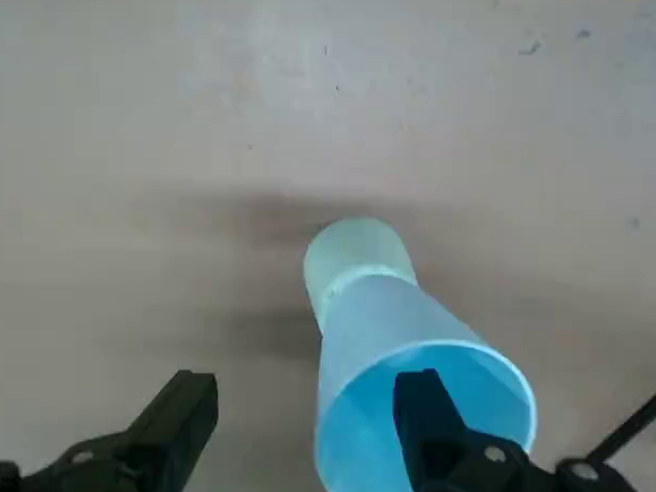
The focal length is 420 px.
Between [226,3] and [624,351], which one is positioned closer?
[226,3]

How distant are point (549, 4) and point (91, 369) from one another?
15.59 inches

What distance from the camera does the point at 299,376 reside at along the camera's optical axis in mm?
312

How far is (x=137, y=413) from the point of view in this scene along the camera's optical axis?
31.5 cm

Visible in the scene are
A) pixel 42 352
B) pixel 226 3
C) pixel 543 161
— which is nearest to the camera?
pixel 226 3

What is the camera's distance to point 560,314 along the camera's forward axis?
309mm

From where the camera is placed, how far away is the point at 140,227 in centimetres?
28.0

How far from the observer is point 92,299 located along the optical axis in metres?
0.291

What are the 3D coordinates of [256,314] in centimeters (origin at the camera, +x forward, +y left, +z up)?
(29.9, 5.1, -4.9)

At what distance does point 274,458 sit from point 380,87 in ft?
0.949

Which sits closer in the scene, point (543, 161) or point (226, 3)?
point (226, 3)

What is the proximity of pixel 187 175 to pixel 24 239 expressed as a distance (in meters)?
0.119

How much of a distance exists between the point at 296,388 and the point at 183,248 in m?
0.134

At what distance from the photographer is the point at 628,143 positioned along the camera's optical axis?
27.8 cm

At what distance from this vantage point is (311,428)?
0.325m

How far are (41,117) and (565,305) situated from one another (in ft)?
1.251

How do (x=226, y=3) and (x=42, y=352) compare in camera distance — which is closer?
(x=226, y=3)

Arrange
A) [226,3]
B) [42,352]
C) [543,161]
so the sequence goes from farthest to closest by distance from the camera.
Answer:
[42,352]
[543,161]
[226,3]

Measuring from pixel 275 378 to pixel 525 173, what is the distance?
232 millimetres

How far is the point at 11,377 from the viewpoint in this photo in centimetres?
30.4

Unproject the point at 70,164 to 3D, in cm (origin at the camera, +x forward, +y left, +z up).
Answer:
(26.8, 16.5, 5.2)

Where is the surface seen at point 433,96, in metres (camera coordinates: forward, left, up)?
(0.266, -0.068, 0.096)

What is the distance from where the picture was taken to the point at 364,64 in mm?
260
